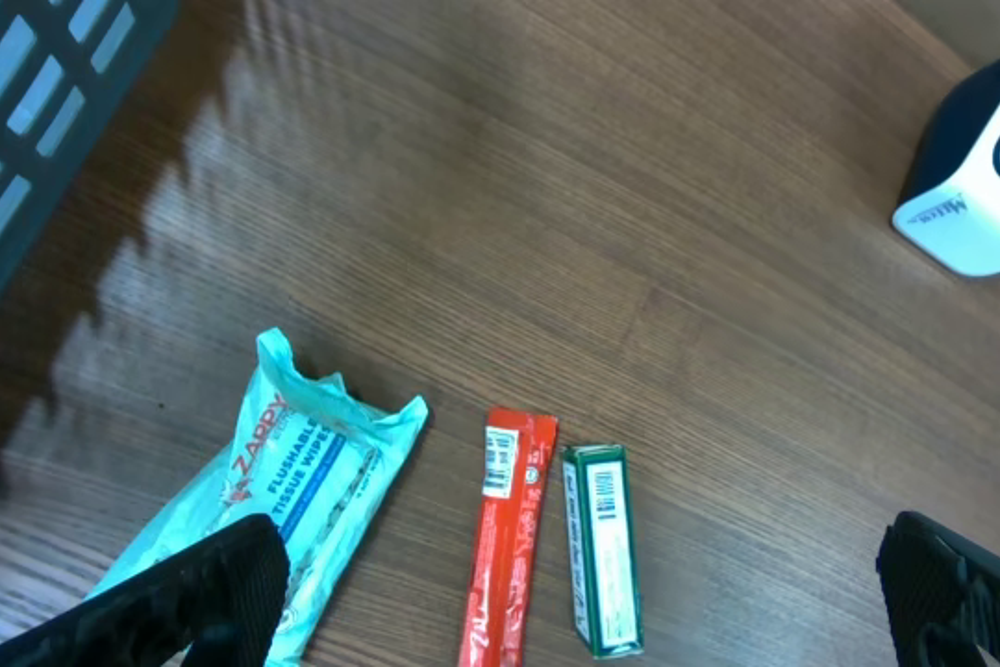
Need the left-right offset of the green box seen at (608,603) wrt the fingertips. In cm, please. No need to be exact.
1 cm right
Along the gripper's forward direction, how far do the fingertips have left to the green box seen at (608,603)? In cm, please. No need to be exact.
about 12 cm
